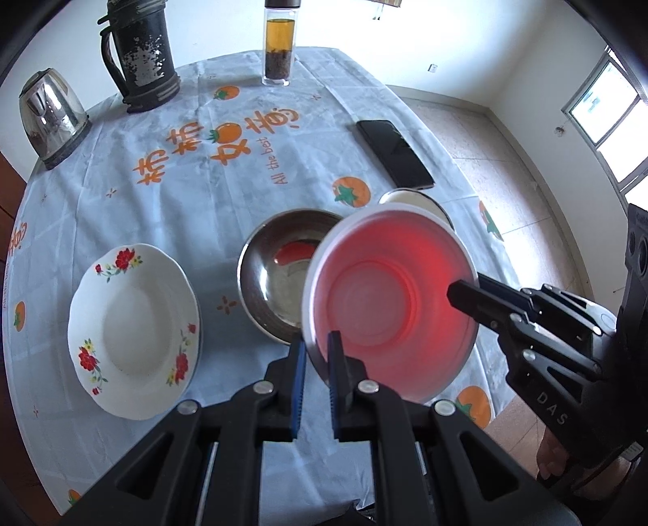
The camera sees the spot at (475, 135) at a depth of 189.3 cm.
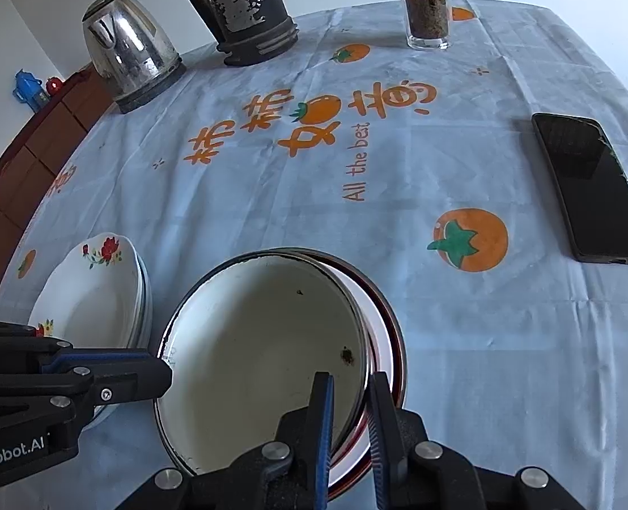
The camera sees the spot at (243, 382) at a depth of 17.3 cm.
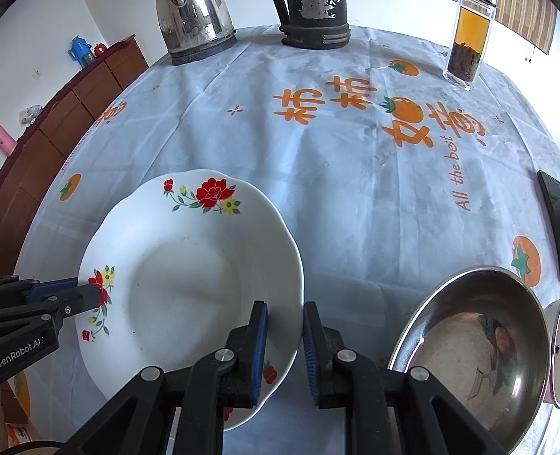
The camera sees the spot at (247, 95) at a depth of 29.1 cm.
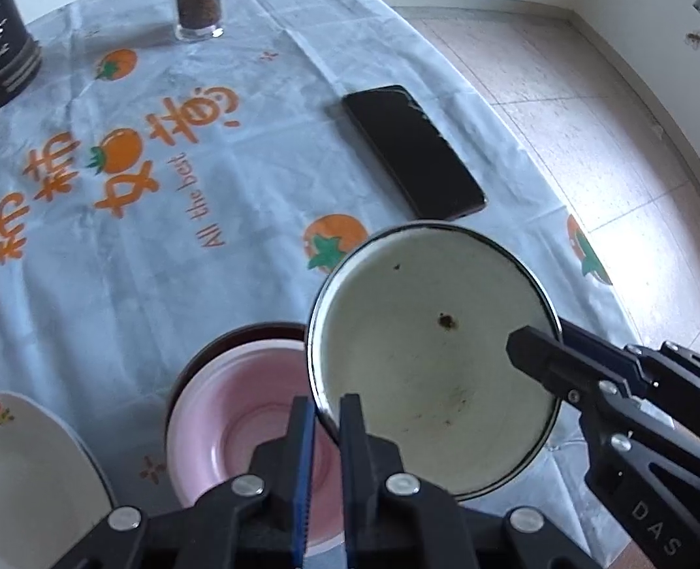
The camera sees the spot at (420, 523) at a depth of 6.5 cm.
